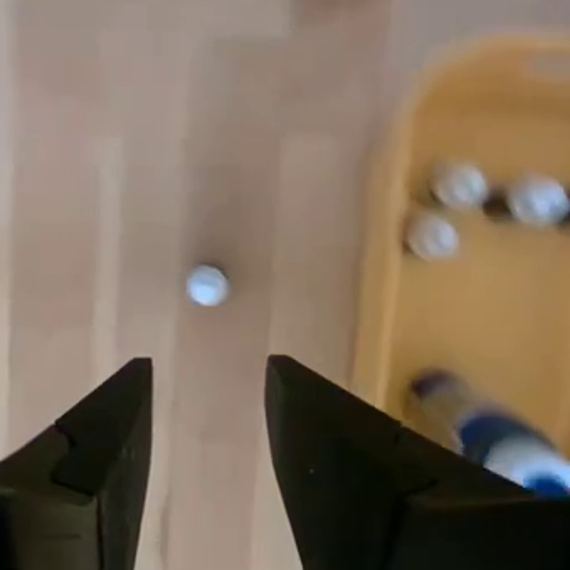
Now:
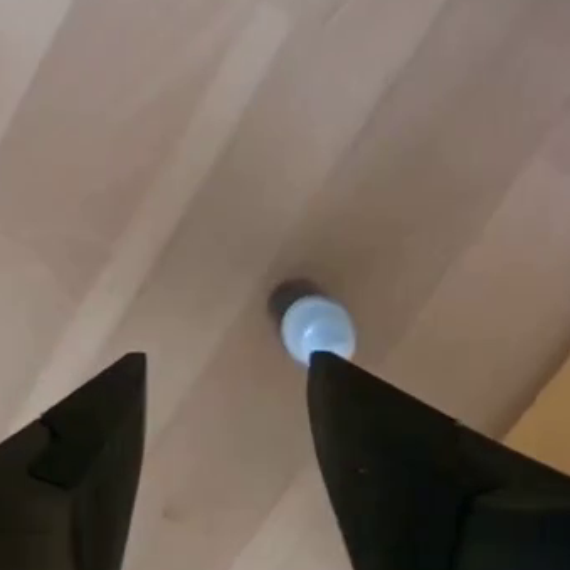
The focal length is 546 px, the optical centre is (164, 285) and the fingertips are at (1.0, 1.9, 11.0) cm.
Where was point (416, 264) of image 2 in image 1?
[261, 220]
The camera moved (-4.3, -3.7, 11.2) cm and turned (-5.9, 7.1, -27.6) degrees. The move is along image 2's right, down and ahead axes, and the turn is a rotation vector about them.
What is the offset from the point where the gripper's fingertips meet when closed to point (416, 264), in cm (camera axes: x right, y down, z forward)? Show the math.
Same point in image 1: (261, 220)
Lens distortion: small
Without the rotation = (261, 220) rotated by (5.9, -7.1, 27.6) degrees = (228, 202)
Shift in x = 228 - 416 = -188 px
Pixels from centre = 228 - 164 = 64 px
Depth = (focal length * move right - pixels from centre * move ahead) / shift = (546 * (-4.3) - 64 * 11.2) / (-188) = (-2347.8 - 716.8) / (-188) = -3064.6 / (-188) = 16.3 cm
Right of the camera = (x - centre x) * depth / focal length = (416 - 164) * 16.3 / 546 = 7.5 cm
Down from the camera = (y - centre y) * depth / focal length = (264 - 285) * 16.3 / 546 = -0.6 cm
From the fingertips = (right, down, depth) - fingertips = (7.5, -0.6, 16.3) - (1.0, 1.9, 11.0) = (6.5, -2.5, 5.3) cm
If I closed now, would that point be between the fingertips? no
